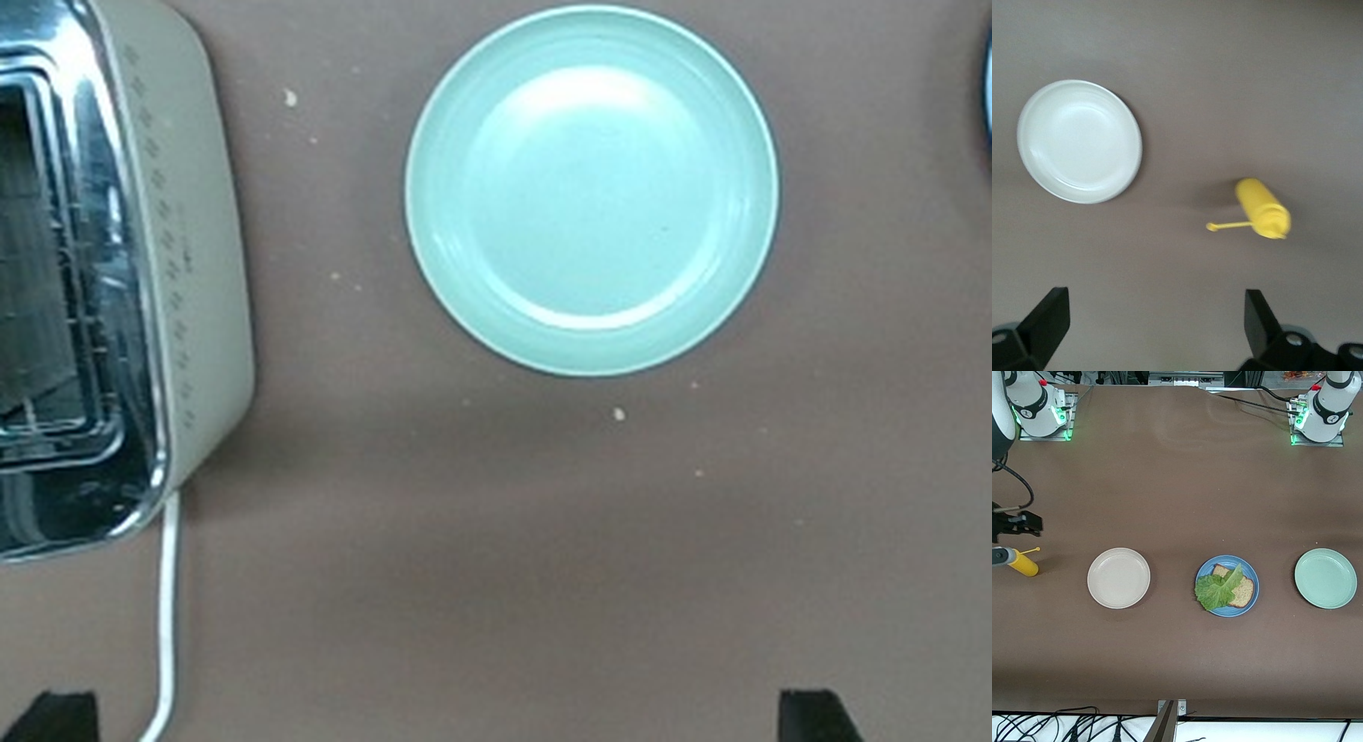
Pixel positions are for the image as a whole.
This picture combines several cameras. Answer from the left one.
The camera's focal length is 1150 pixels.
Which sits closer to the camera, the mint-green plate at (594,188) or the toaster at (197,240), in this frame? the toaster
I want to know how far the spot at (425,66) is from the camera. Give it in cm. approx. 61.9 cm
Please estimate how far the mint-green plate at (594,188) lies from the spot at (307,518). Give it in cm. approx. 25.2 cm
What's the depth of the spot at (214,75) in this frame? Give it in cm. approx. 62.1 cm
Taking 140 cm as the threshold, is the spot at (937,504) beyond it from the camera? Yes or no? no
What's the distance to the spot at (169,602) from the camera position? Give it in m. approx. 0.680 m
